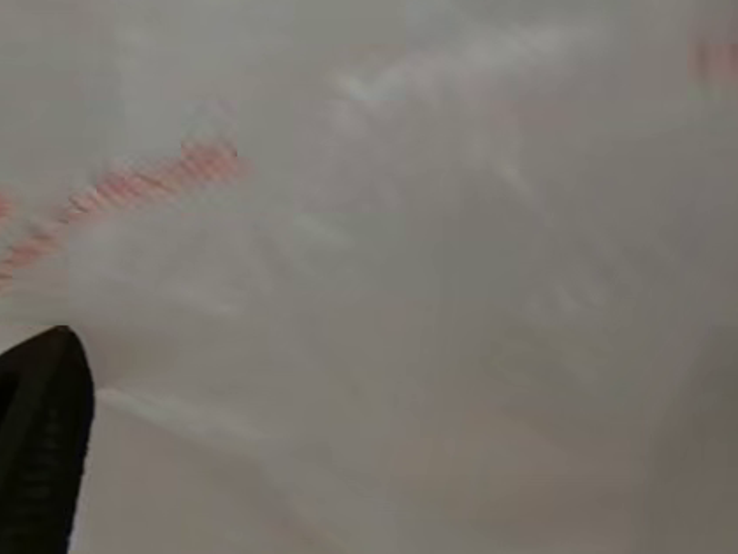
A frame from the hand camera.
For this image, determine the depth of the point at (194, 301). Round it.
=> Roughly 7 inches
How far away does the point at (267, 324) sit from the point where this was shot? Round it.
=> Roughly 7 inches
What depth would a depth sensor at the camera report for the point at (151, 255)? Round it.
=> Roughly 7 inches
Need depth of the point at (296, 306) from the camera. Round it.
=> Roughly 7 inches
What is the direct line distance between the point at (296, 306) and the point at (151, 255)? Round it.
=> Roughly 1 inch
